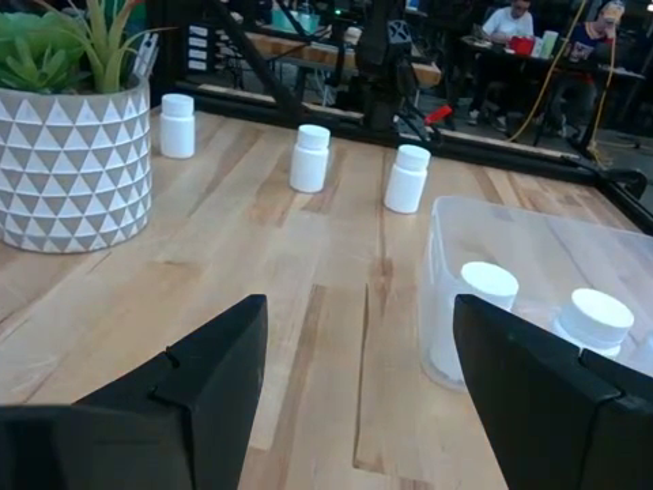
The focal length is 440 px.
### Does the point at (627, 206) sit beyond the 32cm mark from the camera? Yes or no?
yes

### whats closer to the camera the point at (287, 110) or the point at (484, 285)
the point at (484, 285)

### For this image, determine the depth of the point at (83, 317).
29.5cm

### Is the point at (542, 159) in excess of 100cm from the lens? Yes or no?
no

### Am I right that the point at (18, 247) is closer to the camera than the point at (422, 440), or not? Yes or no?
no

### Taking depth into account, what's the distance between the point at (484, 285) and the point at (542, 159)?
58.8cm

